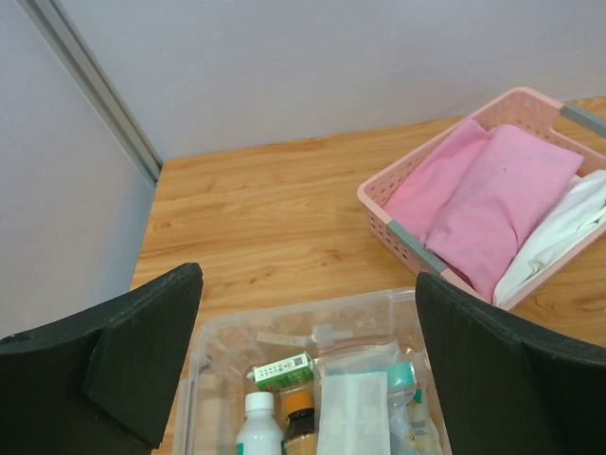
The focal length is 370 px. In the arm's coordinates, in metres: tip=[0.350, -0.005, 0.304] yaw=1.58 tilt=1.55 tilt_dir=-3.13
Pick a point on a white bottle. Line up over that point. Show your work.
White bottle: at (259, 436)
Where the gripper would land: (350, 413)
Error right in the image ≈ -0.085 m
Error up in the image ≈ -0.015 m
Image right, in the arm's axes = (cos(yaw), sin(yaw)) = (cos(1.58), sin(1.58)) = (-0.009, 1.000)
Image up, in the arm's axes = (-sin(yaw), cos(yaw)) = (-1.000, -0.009)
Move = error right × image right + error up × image up = -0.085 × (-0.009, 1.000) + (-0.015) × (-1.000, -0.009) = (0.016, -0.085) m
Goal = tip + move = (0.350, -0.005) + (0.016, -0.085) = (0.366, -0.090) m
Length of the move = √(0.016² + (-0.085)²) = 0.086 m
Lined up to begin with (within 0.02 m)? 0.086 ≥ 0.02, so no
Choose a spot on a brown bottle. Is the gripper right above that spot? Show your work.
Brown bottle: at (299, 438)
Where the gripper would land: (350, 413)
Error right in the image ≈ -0.047 m
Error up in the image ≈ -0.018 m
Image right, in the arm's axes = (cos(yaw), sin(yaw)) = (cos(1.58), sin(1.58)) = (-0.009, 1.000)
Image up, in the arm's axes = (-sin(yaw), cos(yaw)) = (-1.000, -0.009)
Move = error right × image right + error up × image up = -0.047 × (-0.009, 1.000) + (-0.018) × (-1.000, -0.009) = (0.018, -0.047) m
Goal = tip + move = (0.350, -0.005) + (0.018, -0.047) = (0.368, -0.052) m
Length of the move = √(0.018² + (-0.047)²) = 0.050 m
Lined up (within 0.02 m)? 0.050 ≥ 0.02, so no
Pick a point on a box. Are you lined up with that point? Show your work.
Box: at (234, 343)
Where the gripper would land: (350, 413)
Error right in the image ≈ -0.108 m
Error up in the image ≈ 0.059 m
Image right, in the arm's axes = (cos(yaw), sin(yaw)) = (cos(1.58), sin(1.58)) = (-0.009, 1.000)
Image up, in the arm's axes = (-sin(yaw), cos(yaw)) = (-1.000, -0.009)
Move = error right × image right + error up × image up = -0.108 × (-0.009, 1.000) + 0.059 × (-1.000, -0.009) = (-0.058, -0.109) m
Goal = tip + move = (0.350, -0.005) + (-0.058, -0.109) = (0.292, -0.114) m
Length of the move = √((-0.058)² + (-0.109)²) = 0.123 m
Lined up (within 0.02 m)? 0.123 ≥ 0.02, so no
